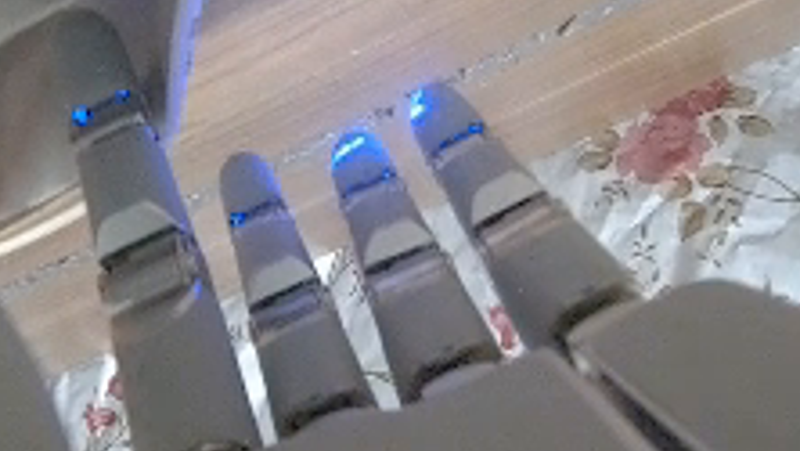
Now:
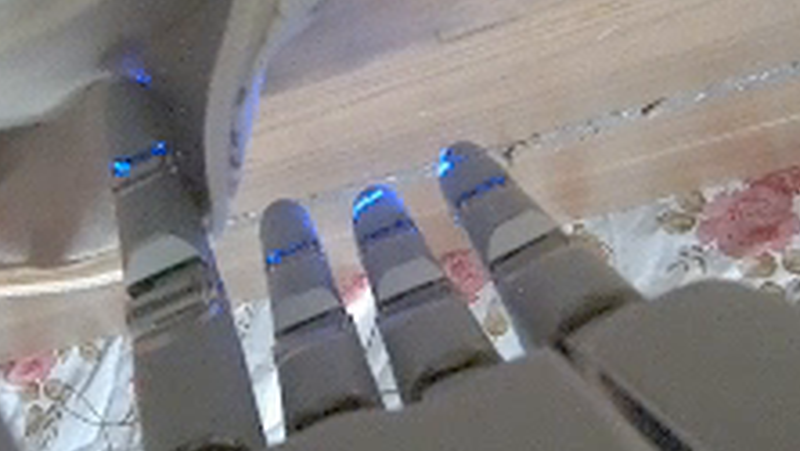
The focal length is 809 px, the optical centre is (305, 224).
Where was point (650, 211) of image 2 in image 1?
[569, 154]
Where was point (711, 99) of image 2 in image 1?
[619, 11]
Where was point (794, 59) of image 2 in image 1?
out of view
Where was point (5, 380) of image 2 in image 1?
out of view
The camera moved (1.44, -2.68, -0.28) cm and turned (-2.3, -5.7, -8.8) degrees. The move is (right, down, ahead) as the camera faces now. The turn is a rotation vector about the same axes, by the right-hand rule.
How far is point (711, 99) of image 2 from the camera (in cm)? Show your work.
In image 1: (619, 11)
Lens distortion: small, but non-square pixels can throw off triangulation
Estimated depth ≈ 33.6 cm
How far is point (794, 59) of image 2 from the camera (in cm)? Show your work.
In image 1: out of view, so can't triangulate
Estimated depth ≈ 30.6 cm
